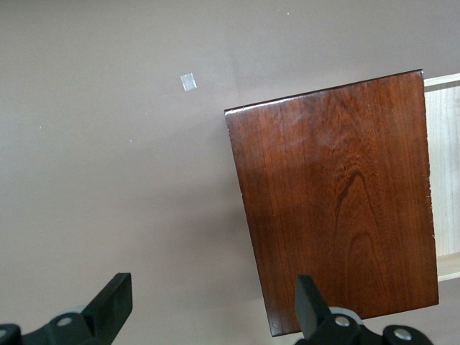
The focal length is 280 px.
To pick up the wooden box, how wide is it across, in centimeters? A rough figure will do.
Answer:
25
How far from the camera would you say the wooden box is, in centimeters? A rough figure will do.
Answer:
38
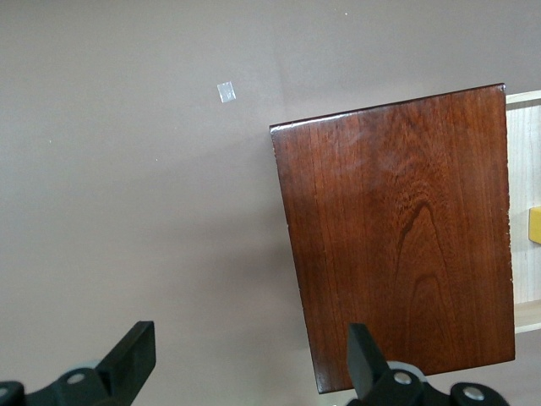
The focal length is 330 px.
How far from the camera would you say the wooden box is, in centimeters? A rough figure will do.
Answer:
38
